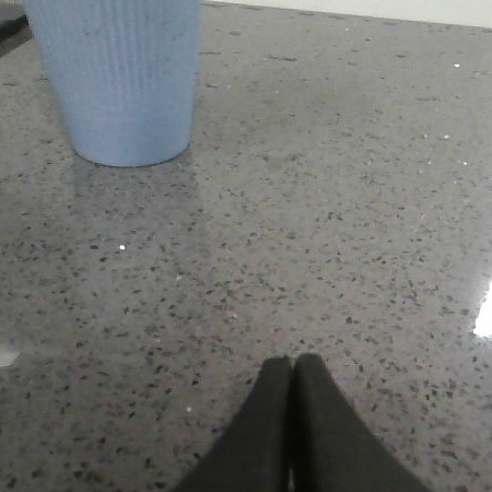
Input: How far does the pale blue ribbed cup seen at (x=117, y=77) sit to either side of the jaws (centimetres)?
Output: About 7.1 cm to the left, I think.
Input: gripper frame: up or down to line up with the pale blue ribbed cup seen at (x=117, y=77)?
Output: In gripper coordinates, the vertical direction toward the pale blue ribbed cup seen at (x=117, y=77) is up.
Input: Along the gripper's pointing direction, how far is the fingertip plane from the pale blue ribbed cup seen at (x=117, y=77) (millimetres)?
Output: The pale blue ribbed cup seen at (x=117, y=77) is 129 mm ahead.
